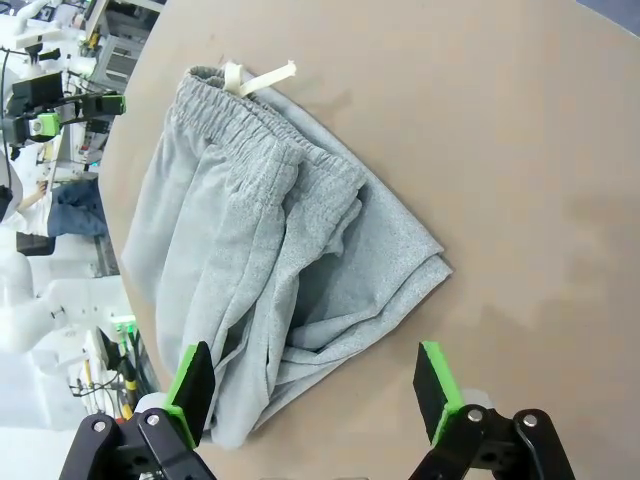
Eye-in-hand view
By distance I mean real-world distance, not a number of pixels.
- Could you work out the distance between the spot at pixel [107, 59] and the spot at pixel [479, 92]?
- 2.421 m
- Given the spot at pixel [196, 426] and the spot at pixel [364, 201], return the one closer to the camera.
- the spot at pixel [196, 426]
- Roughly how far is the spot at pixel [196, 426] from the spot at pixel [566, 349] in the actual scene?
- 0.184 m
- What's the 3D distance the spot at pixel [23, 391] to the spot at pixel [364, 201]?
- 1.113 m
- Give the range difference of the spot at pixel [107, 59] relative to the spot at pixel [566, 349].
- 1.634 m
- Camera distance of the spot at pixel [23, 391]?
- 0.743 m
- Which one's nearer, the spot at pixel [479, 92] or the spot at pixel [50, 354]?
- the spot at pixel [479, 92]
